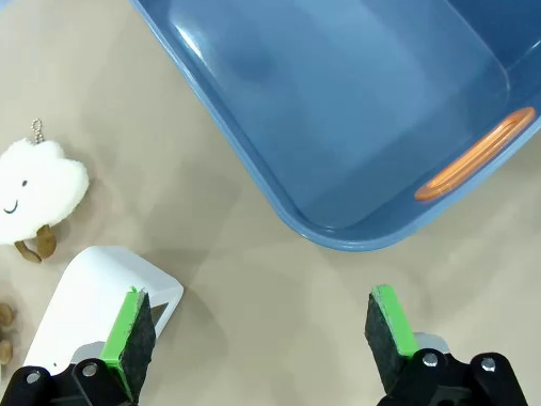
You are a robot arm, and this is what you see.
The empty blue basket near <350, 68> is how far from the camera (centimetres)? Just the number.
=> 24.7
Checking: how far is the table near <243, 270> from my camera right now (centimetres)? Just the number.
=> 24.5
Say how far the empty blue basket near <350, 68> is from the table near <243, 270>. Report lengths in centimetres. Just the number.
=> 15.1
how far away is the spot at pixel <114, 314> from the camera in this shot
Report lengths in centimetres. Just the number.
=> 17.4
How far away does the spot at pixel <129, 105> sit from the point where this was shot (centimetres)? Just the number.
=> 26.3
